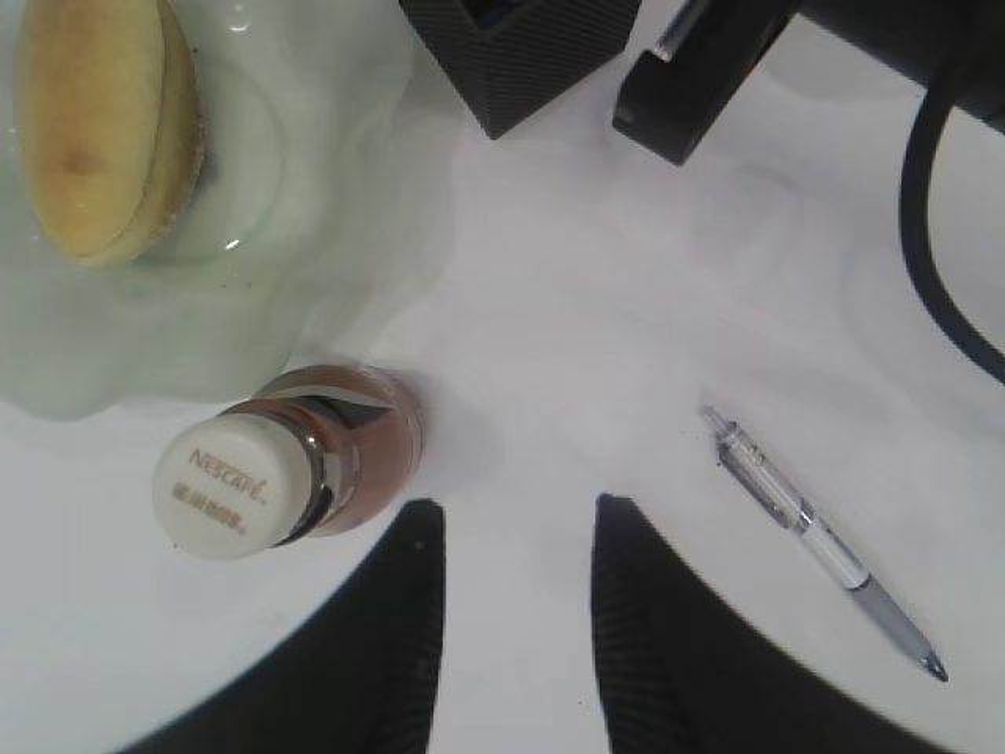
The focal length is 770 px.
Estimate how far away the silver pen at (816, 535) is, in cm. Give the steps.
True size ≈ 14.9 cm
Edges: (702, 413), (947, 676)
Size in the image = √((947 − 702)² + (676 − 413)²) = 359 px
Distance from the camera = focal length × true size ÷ size in the image = 770 × 14.9 ÷ 359 = 32.0 cm
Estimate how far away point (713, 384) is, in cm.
33.3
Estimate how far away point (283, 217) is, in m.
0.332
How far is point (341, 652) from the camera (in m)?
0.077
